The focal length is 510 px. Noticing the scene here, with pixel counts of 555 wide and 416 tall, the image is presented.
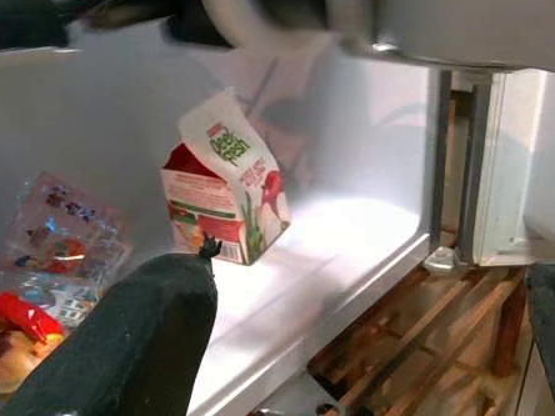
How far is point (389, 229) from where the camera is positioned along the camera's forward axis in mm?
406

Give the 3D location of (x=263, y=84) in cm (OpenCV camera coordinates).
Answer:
(-1.1, -10.8, 45.1)

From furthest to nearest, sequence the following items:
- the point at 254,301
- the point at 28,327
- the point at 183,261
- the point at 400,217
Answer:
the point at 400,217 > the point at 254,301 > the point at 28,327 > the point at 183,261

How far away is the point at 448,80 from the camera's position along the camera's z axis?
1.156ft

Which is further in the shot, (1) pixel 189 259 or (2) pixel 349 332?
(2) pixel 349 332

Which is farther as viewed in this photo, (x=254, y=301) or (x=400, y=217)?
(x=400, y=217)

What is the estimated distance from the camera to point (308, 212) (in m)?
0.43

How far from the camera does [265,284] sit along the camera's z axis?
0.35m

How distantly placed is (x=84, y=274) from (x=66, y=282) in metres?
0.01

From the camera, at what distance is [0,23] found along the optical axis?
102 millimetres

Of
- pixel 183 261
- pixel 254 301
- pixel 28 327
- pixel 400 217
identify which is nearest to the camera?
pixel 183 261

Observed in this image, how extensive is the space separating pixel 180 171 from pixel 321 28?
9.19 inches

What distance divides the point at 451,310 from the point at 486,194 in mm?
94

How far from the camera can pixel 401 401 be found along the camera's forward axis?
306 mm

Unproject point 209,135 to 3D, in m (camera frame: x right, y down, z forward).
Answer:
(-0.045, -0.049, 0.350)

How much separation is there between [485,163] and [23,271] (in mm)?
304

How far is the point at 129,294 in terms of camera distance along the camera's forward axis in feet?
0.25

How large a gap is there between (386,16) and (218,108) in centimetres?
24.4

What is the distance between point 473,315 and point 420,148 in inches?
5.32

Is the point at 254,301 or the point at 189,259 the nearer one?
the point at 189,259

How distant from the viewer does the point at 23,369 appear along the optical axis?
24.8cm

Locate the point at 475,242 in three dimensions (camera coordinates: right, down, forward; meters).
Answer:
(0.155, 0.027, 0.382)

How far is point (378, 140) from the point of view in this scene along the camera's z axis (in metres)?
0.40
